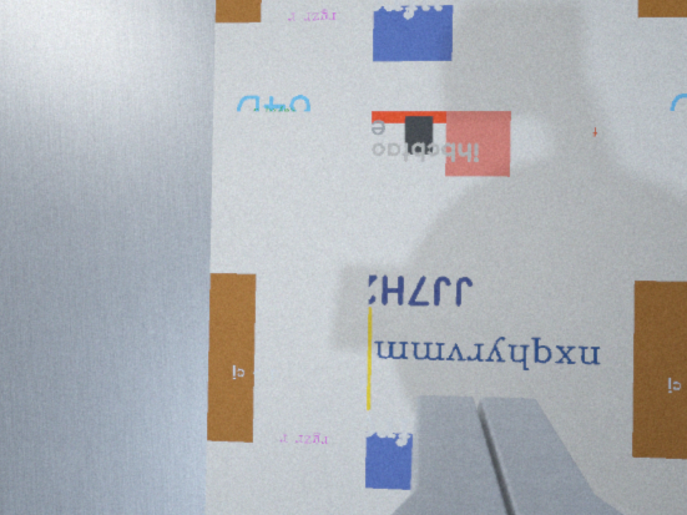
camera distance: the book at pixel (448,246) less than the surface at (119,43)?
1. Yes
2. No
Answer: 1. Yes
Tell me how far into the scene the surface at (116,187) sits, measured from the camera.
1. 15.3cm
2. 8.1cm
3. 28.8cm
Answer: 1. 15.3cm
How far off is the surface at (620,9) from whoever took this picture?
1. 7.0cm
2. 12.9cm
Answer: 2. 12.9cm
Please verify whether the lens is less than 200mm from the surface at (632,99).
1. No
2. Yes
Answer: 2. Yes
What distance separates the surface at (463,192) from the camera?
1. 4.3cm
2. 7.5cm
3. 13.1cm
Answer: 3. 13.1cm
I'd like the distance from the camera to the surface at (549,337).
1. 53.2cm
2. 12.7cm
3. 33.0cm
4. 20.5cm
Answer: 2. 12.7cm
